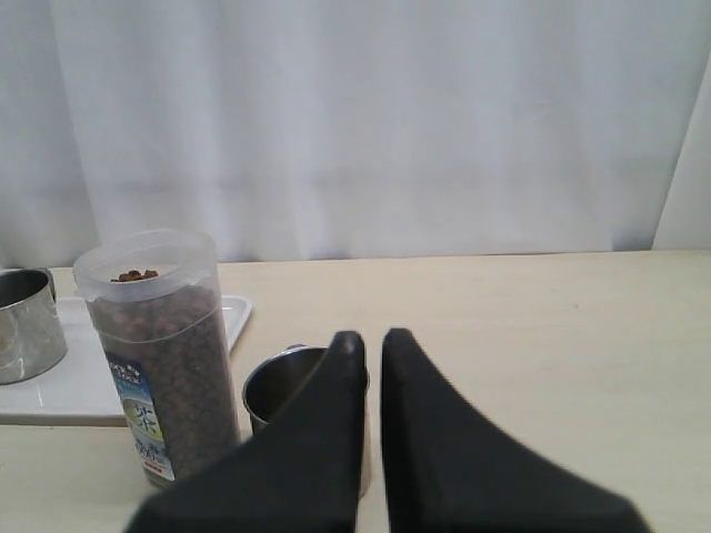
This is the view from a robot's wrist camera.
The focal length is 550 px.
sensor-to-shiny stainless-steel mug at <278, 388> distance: 0.394 m
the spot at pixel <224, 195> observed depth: 0.711 m
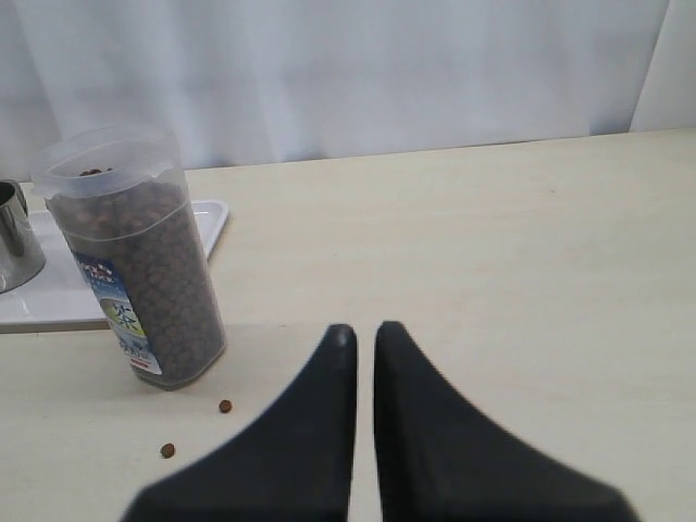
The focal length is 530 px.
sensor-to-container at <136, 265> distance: 0.323 m
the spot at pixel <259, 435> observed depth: 0.072 m
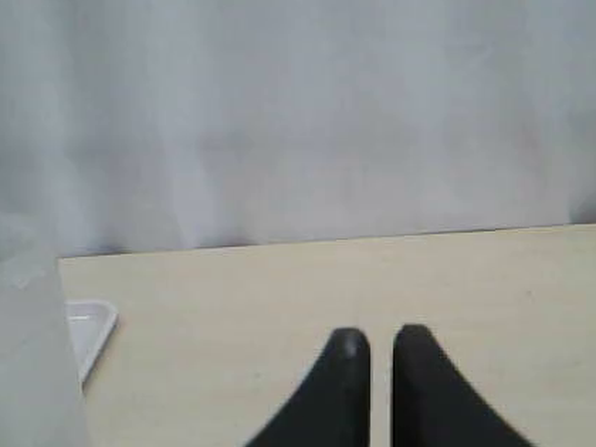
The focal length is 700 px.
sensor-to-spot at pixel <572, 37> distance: 0.635 m
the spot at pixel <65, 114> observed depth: 0.684 m
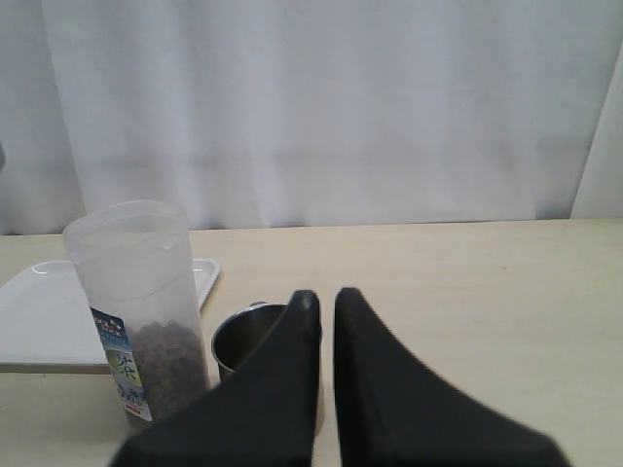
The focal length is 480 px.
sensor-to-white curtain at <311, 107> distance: 0.653 m
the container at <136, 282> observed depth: 0.322 m
